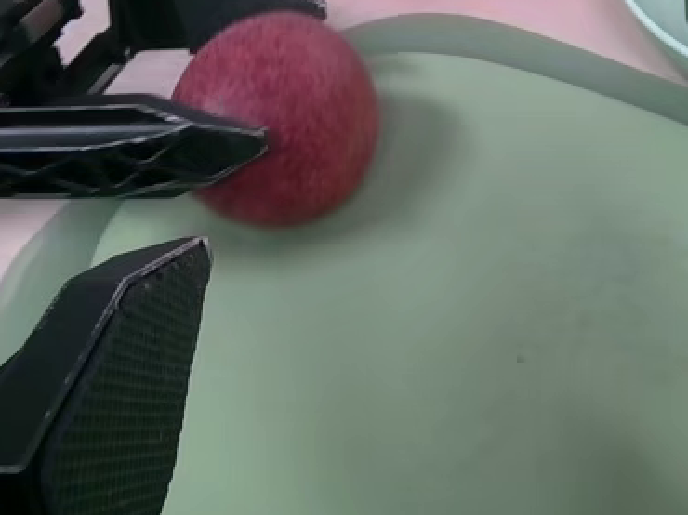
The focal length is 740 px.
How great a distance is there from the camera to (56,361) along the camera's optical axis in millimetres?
68

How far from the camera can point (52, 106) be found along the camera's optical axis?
0.606 feet

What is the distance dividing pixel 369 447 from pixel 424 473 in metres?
0.015

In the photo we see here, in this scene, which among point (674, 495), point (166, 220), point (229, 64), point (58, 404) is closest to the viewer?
point (58, 404)

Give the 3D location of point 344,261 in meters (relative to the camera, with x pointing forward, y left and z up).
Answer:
(0.218, -0.001, -0.001)

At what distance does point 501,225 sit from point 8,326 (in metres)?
0.151

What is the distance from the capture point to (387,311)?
0.203 m

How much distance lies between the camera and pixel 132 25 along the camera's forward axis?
0.257m

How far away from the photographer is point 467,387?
0.593 feet

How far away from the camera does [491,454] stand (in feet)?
0.551

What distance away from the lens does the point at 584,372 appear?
0.570ft

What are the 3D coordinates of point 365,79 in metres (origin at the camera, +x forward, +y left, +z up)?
(0.214, -0.006, 0.053)

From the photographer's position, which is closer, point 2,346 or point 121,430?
point 121,430

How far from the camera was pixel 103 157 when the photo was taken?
182 millimetres

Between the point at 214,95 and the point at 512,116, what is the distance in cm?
9.8

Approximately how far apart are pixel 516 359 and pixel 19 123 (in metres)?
0.138

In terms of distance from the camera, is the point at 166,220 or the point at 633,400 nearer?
the point at 633,400

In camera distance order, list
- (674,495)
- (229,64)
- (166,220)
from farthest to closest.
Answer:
1. (166,220)
2. (229,64)
3. (674,495)

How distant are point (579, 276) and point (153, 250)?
12.7cm

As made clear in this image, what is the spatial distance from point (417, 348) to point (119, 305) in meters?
0.126

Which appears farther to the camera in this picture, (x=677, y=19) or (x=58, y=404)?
(x=677, y=19)

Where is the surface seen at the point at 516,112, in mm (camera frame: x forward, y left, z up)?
(234, -56, 47)

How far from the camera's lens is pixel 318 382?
19.4 centimetres
